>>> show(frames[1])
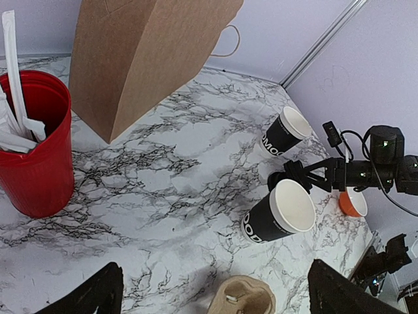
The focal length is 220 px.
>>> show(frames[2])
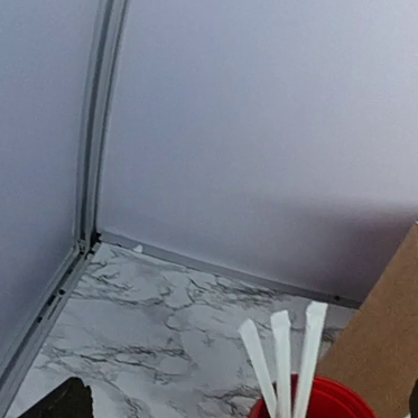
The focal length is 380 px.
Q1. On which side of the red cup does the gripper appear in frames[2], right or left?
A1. left

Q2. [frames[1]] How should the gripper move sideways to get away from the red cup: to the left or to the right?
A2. right

